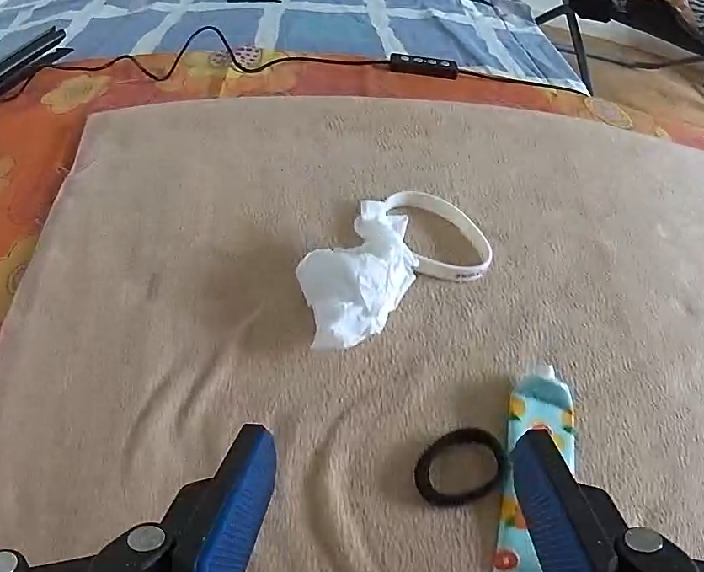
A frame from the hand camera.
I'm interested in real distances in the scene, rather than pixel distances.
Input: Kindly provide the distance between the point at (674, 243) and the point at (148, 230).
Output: About 0.357 metres.
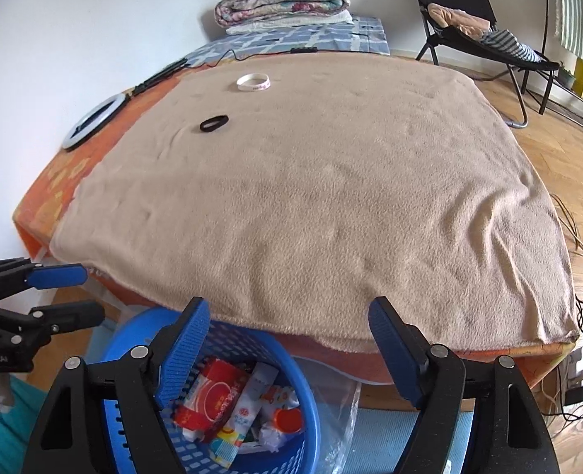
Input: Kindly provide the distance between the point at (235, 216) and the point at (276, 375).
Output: About 0.279 metres.
